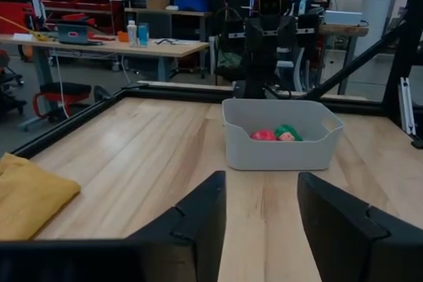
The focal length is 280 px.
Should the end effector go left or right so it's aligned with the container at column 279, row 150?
right
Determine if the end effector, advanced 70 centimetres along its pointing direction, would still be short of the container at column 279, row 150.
no
